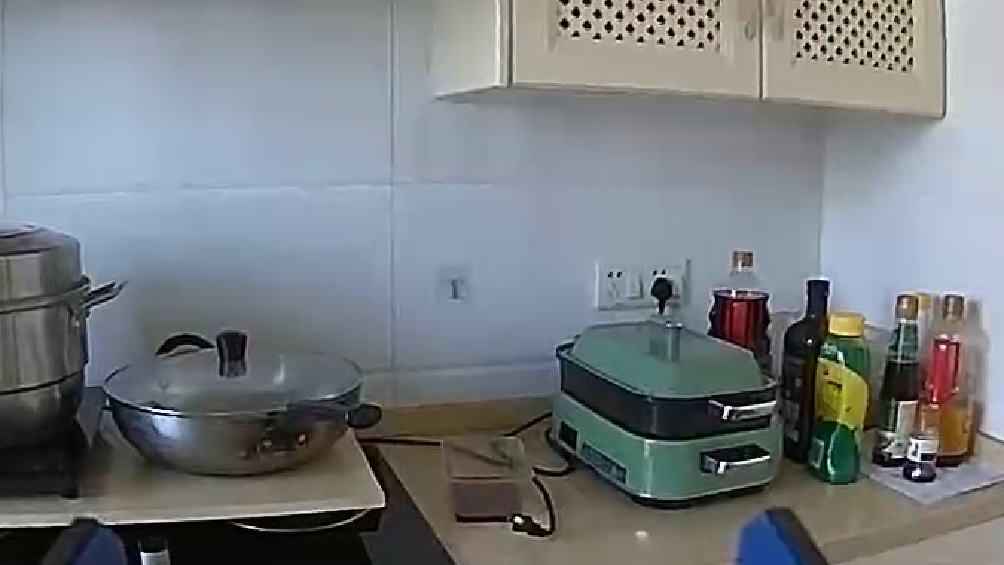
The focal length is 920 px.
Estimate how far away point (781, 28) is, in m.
1.194
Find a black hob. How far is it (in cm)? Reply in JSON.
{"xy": [383, 547], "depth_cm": 103.7}
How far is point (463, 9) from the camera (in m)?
1.215
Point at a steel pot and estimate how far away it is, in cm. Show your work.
Location: (216, 406)
Endpoints: (106, 402), (365, 402)
Span in pixels = 365 - 106 = 259 px
Actual span ≈ 30.8 cm
Distance = focal length * actual span / span in pixels = 920 * 30.8 / 259 = 109.4 cm
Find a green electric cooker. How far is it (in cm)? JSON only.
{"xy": [671, 414], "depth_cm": 110.6}
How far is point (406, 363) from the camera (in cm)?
146.3
